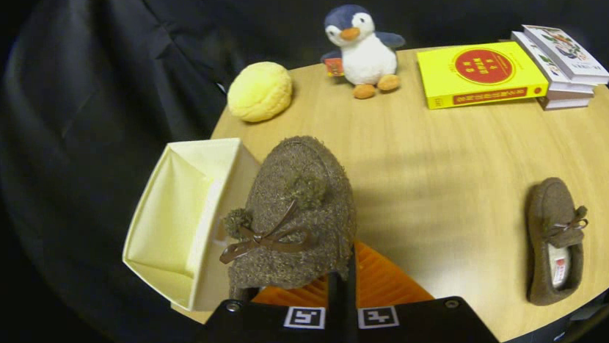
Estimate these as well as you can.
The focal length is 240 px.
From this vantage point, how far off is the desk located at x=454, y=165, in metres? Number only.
0.343

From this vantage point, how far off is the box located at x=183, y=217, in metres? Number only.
0.417

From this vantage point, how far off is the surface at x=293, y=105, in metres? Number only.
0.574

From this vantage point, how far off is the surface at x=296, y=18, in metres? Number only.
0.595

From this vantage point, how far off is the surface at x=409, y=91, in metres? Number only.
0.457

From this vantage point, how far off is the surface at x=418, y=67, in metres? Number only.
0.478

